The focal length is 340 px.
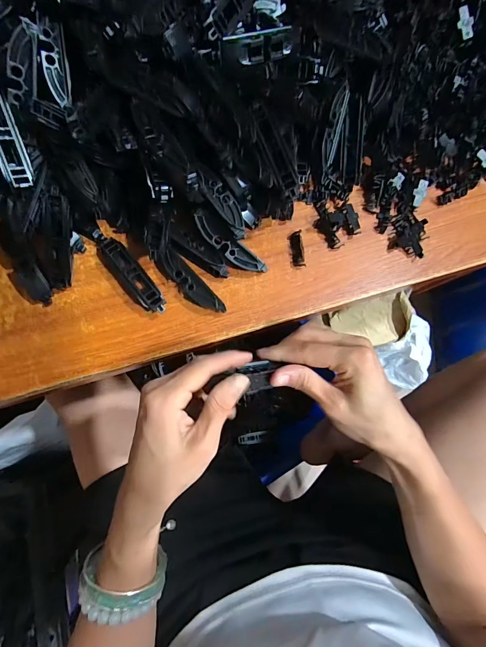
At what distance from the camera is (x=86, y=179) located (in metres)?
0.266

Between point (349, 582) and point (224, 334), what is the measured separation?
0.250 metres

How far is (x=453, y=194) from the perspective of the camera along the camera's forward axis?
34.8 cm

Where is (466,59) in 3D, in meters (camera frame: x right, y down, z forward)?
(0.203, -0.240, 0.307)

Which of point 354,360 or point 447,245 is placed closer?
point 354,360

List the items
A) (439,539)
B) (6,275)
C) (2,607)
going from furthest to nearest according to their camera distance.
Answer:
(2,607)
(6,275)
(439,539)

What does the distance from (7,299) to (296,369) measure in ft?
0.831

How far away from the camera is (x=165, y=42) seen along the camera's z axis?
23.6 cm

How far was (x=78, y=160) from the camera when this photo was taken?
0.261 m

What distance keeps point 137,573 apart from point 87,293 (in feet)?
0.725

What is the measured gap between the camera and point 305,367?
254 millimetres

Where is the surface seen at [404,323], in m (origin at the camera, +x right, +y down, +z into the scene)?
(0.352, 0.000, 0.735)

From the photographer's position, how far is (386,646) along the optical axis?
221mm

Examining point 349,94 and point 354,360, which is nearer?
point 354,360

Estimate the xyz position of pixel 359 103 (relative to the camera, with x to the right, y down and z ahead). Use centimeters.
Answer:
(10.4, -19.6, 30.2)

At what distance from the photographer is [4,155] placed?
0.243 meters

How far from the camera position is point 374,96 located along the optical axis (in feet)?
0.993

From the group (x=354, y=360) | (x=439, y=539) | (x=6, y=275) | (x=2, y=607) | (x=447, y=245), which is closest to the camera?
(x=354, y=360)

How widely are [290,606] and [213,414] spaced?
19.0 centimetres

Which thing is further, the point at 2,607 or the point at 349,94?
the point at 2,607

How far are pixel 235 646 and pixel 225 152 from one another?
388 millimetres

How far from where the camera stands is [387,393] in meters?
0.241

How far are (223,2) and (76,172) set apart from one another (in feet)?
0.556
